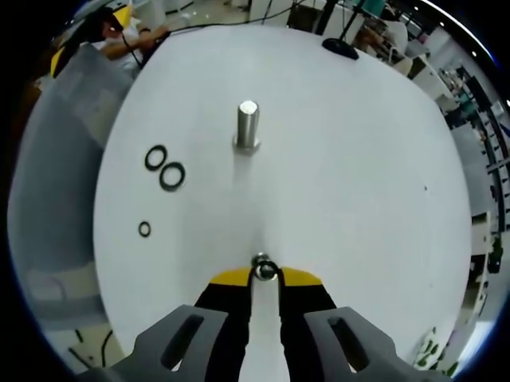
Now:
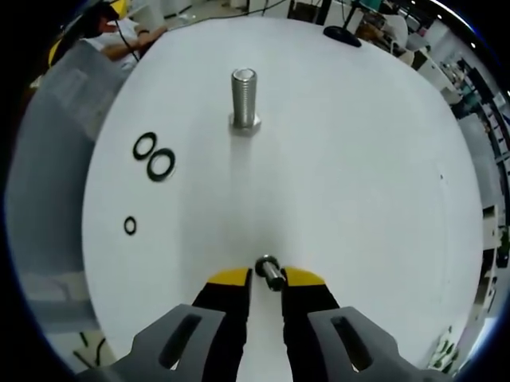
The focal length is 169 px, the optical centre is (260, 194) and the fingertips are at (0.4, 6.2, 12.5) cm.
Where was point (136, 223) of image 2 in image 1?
[150, 227]
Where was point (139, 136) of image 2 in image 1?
[150, 148]
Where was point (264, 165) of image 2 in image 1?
[263, 178]
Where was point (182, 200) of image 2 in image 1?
[191, 208]
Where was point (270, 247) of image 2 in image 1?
[267, 250]
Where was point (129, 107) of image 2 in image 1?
[136, 116]
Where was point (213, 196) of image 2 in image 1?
[219, 206]
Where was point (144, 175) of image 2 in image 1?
[156, 185]
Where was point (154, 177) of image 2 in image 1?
[166, 187]
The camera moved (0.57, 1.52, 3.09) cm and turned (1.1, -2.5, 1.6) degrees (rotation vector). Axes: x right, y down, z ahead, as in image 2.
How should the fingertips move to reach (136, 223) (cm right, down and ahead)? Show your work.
Match in image 1: (150, 227)
Lens distortion: too large to triangulate
Depth by eye ≈ 12.9 cm
Right of the camera ≈ -12.0 cm
Down from the camera ≈ 2.8 cm
Offset = (right, down, depth) - fingertips = (-12.0, 2.8, 12.9) - (0.4, 6.2, 12.5) = (-12.4, -3.4, 0.4) cm
Between the fingers? no
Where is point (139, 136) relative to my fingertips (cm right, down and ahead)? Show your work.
Match in image 1: (150, 148)
Lens distortion: too large to triangulate
Depth by eye ≈ 15.1 cm
Right of the camera ≈ -14.0 cm
Down from the camera ≈ -6.8 cm
Offset = (right, down, depth) - fingertips = (-14.0, -6.8, 15.1) - (0.4, 6.2, 12.5) = (-14.4, -13.0, 2.6) cm
Between the fingers? no
